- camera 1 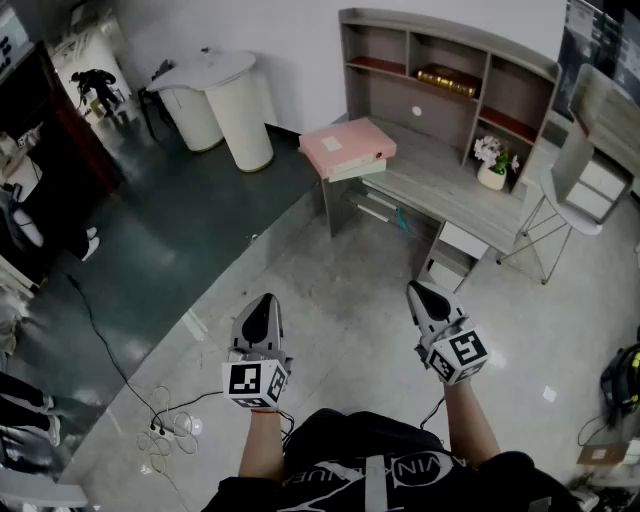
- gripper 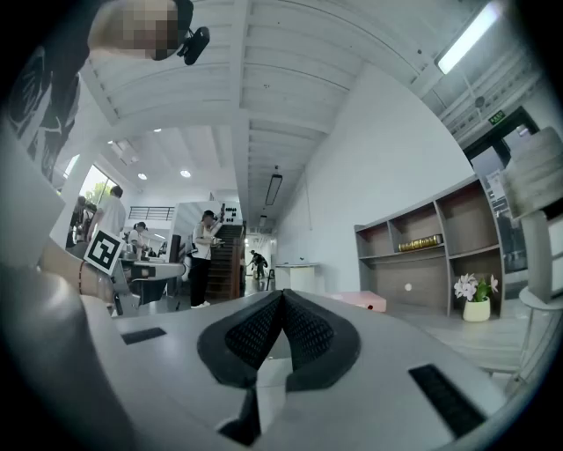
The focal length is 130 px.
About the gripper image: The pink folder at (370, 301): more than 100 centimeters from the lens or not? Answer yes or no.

No.

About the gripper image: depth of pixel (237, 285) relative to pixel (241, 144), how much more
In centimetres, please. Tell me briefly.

by 67 centimeters

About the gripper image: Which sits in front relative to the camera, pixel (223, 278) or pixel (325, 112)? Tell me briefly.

The closer one is pixel (325, 112).

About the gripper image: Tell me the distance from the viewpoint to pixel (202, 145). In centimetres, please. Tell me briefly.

It's 234 centimeters away.

